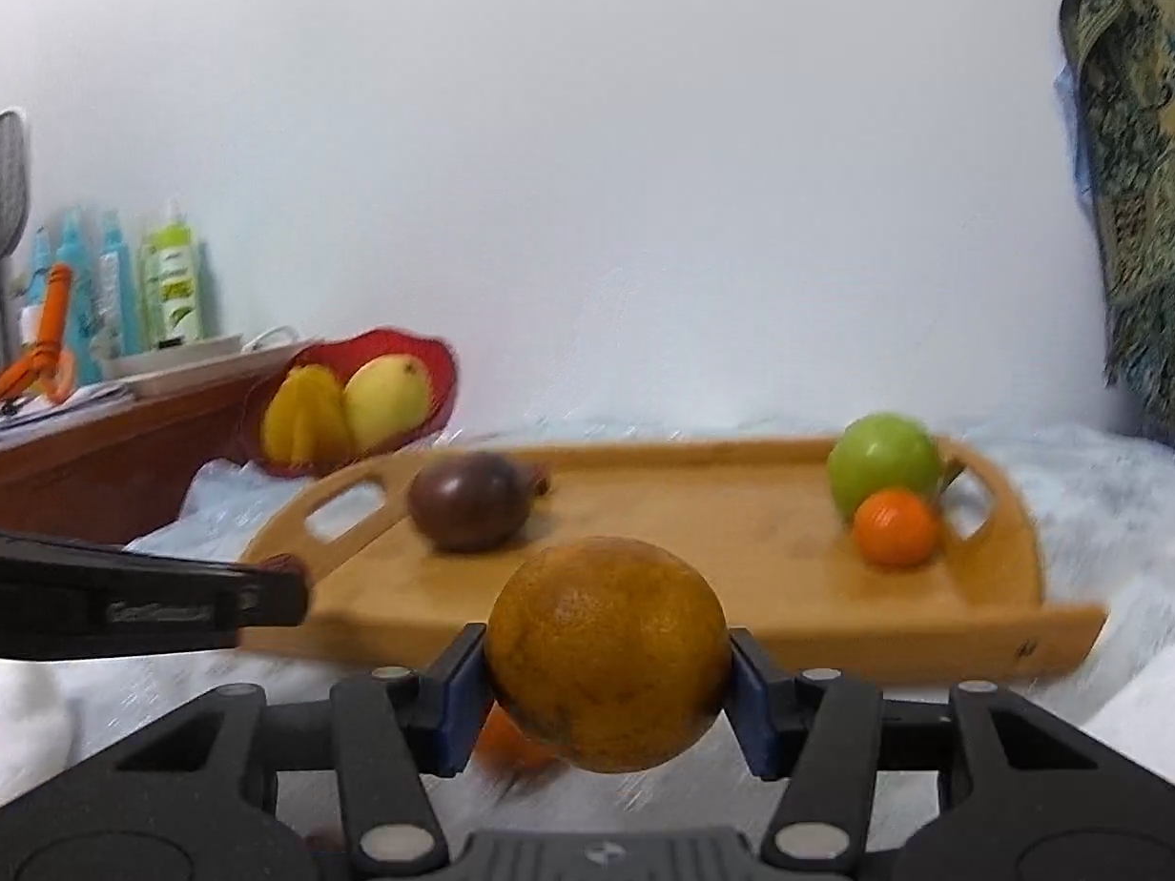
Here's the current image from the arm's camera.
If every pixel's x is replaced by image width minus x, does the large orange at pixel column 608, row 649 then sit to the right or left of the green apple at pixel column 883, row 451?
right
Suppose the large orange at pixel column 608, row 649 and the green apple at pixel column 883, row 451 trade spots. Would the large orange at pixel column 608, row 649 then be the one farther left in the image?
no
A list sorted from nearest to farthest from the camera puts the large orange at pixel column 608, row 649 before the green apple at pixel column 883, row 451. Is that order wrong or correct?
correct
